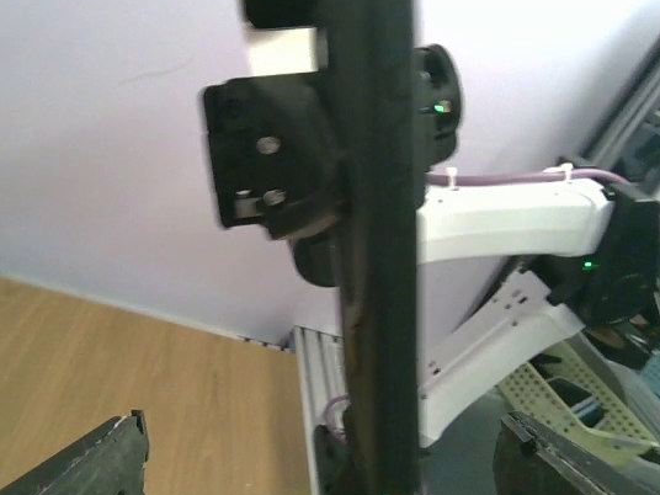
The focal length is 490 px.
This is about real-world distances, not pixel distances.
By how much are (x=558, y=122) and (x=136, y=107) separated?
1.862ft

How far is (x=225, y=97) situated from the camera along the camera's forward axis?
0.199 m

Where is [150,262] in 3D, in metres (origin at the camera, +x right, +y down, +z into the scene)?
(-0.266, 0.023, 0.707)

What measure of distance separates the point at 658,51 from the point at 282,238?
2.234 feet

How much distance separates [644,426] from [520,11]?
2.393 ft

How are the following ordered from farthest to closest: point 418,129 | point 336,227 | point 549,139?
point 549,139 > point 336,227 > point 418,129

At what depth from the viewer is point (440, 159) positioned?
1.064 ft

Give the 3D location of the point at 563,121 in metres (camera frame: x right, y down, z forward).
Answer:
(0.326, -0.176, 0.692)

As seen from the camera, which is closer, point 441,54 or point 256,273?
point 441,54

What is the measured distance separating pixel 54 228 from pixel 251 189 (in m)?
0.561

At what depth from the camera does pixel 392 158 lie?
0.113m

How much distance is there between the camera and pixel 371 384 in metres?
0.124

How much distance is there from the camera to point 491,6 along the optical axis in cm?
59.9

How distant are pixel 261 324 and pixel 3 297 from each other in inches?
14.55

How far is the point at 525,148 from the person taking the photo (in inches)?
27.68

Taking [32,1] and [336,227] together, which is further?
[32,1]

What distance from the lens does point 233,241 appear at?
713 mm

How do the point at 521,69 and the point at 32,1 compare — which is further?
the point at 521,69

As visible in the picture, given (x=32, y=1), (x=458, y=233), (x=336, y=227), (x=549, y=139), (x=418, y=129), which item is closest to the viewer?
(x=418, y=129)

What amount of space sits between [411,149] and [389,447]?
76 mm

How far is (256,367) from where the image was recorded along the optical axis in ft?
2.248

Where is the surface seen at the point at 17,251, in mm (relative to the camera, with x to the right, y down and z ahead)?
(-444, 6, 666)

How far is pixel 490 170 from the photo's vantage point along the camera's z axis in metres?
0.713
